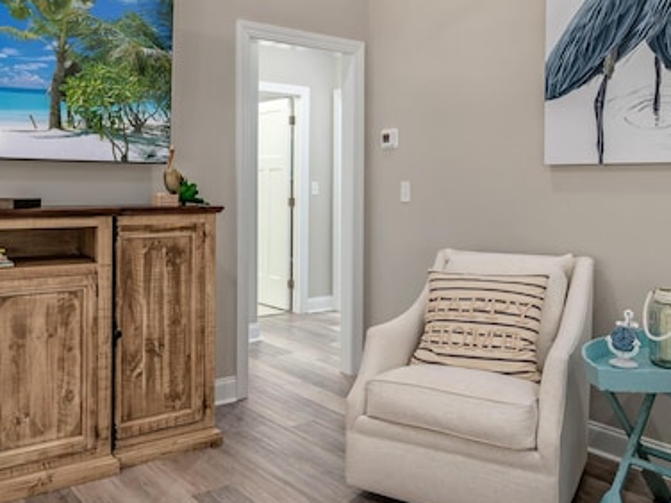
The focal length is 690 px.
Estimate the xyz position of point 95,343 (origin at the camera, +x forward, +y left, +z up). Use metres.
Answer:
(2.78, 0.97, -0.37)

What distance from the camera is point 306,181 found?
6025mm

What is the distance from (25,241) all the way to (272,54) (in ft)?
10.6

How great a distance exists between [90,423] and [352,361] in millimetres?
1863

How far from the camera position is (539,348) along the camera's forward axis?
2800 mm

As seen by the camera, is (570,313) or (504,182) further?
(504,182)

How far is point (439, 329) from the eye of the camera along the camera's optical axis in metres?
2.79

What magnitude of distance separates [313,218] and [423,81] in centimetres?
246

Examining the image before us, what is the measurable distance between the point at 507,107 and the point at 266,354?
2.38m

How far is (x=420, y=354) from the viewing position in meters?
2.78

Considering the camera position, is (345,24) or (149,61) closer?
(149,61)

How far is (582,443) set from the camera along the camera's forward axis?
2699 mm

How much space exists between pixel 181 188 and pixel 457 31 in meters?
1.68

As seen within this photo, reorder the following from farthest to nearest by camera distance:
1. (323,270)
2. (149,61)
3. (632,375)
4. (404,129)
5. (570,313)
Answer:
(323,270) → (404,129) → (149,61) → (570,313) → (632,375)

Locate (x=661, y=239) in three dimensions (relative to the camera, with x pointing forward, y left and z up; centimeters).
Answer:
(288, -134, 5)

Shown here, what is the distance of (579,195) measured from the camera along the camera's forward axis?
123 inches

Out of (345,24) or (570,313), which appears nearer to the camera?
(570,313)

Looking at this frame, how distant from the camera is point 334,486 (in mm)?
2751

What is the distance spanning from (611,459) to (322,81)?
4002 millimetres

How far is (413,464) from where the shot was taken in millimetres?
2470

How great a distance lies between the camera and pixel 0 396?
257 cm

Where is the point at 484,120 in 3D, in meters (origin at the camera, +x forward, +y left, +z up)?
(3.51, -0.76, 0.67)

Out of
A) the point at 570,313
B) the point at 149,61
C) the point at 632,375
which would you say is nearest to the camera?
the point at 632,375
